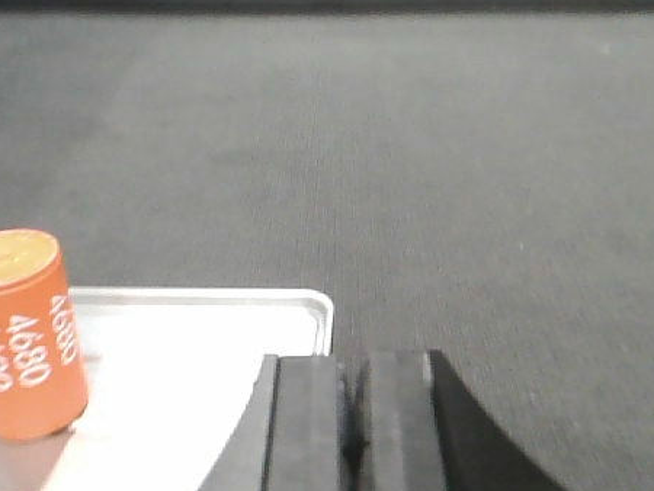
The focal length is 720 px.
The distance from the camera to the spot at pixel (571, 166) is 55.3 centimetres.
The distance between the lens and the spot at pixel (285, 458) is 9.0 centimetres.
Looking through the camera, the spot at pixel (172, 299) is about 40.8 centimetres away.
